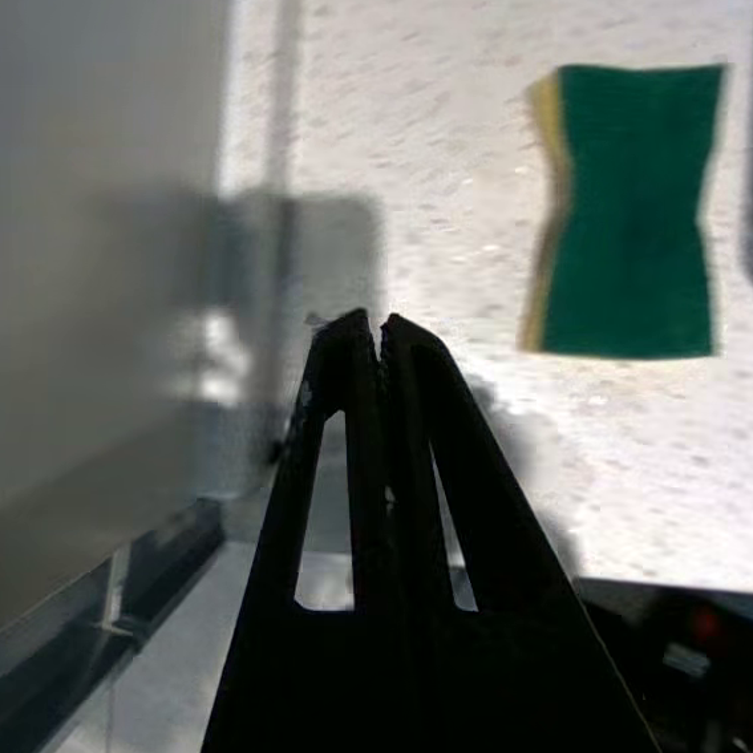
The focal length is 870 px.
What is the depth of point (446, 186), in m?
0.290
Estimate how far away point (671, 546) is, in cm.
28.3
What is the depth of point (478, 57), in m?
0.291
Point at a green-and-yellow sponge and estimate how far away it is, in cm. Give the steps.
Position in the image: (623, 211)
Edge pixels: (621, 359), (629, 69)
Size in pixels = √((629 - 621)² + (359 - 69)²) = 290 px
Real size ≈ 9.4 cm
Distance = focal length · real size / size in pixels = 870 · 9.4 / 290 = 28.2 cm
